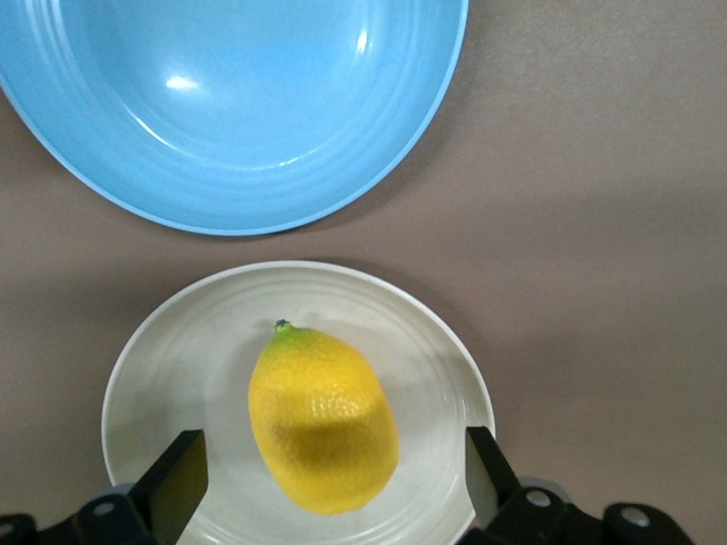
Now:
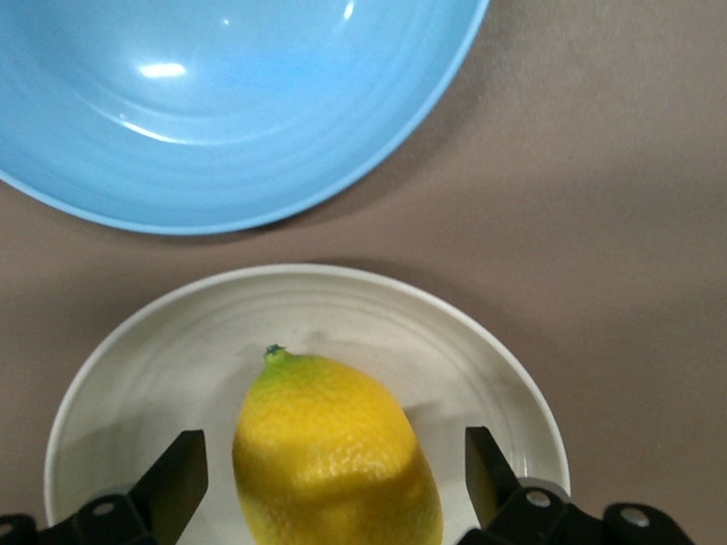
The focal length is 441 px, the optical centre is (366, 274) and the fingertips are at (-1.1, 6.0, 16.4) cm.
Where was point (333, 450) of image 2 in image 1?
[323, 392]
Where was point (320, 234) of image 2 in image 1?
[320, 239]
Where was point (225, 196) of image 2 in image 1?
[250, 208]
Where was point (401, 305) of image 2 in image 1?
[378, 296]
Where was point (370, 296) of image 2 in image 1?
[355, 288]
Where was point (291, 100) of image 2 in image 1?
[303, 138]
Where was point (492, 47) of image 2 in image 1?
[455, 107]
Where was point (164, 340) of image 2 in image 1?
[197, 312]
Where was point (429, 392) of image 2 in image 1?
[396, 361]
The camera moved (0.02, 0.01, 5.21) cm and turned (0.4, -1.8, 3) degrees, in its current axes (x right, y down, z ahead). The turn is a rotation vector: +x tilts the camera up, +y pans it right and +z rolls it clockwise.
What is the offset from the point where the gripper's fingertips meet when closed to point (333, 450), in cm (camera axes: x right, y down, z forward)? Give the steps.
Match in image 1: (323, 392)
Lens distortion: small
With the camera's turn undone = (323, 392) rotated by (-0.4, 1.8, -3) degrees = (343, 397)
Shift in y = 397 - 450 = -53 px
Pixels from centre = 397 - 274 = 123 px
Depth = (focal length * move down - pixels from centre * move ahead) / shift = (441 * 0.01 - 123 * 5.21) / (-53) = (4.41 - 640.83) / (-53) = -636.42 / (-53) = 12.0 cm
Right of the camera = (x - centre x) * depth / focal length = (333 - 366) * 12.0 / 441 = -0.9 cm
Down from the camera = (y - centre y) * depth / focal length = (450 - 274) * 12.0 / 441 = 4.8 cm
Offset = (right, down, depth) - fingertips = (-0.9, 4.8, 12.0) - (-1.1, 6.0, 16.4) = (0.2, -1.2, -4.4) cm
Between the fingers? maybe
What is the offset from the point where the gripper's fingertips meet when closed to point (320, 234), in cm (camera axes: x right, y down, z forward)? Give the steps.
Match in image 1: (320, 239)
Lens distortion: small
With the camera's turn undone = (320, 239) rotated by (-0.4, 1.8, -3) degrees = (332, 244)
Shift in x = 332 - 320 = 12 px
Pixels from centre = 332 - 366 = -34 px
Depth = (focal length * move right - pixels from centre * move ahead) / shift = (441 * 0.02 - (-34) * 5.21) / 12 = (8.82 - (-177.14)) / 12 = 185.96 / 12 = 15.5 cm
Right of the camera = (x - centre x) * depth / focal length = (320 - 366) * 15.5 / 441 = -1.6 cm
Down from the camera = (y - centre y) * depth / focal length = (234 - 274) * 15.5 / 441 = -1.4 cm
Offset = (right, down, depth) - fingertips = (-1.6, -1.4, 15.5) - (-1.1, 6.0, 16.4) = (-0.5, -7.4, -0.9) cm
Between the fingers? no
